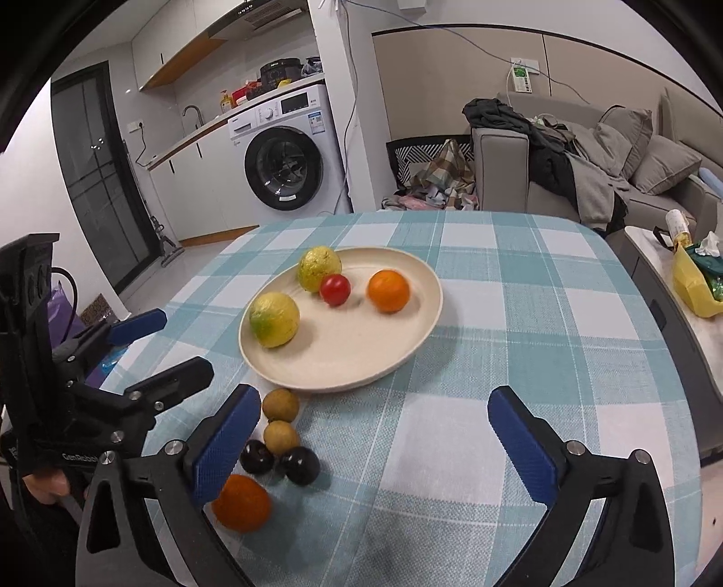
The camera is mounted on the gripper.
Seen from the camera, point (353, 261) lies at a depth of 13.5 inches.
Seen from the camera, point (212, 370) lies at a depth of 4.9 inches.
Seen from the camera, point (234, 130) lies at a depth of 47.2 inches.
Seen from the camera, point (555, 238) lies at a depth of 13.5 inches.
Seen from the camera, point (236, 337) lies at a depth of 11.9 inches.
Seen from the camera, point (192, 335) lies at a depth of 12.7 inches.
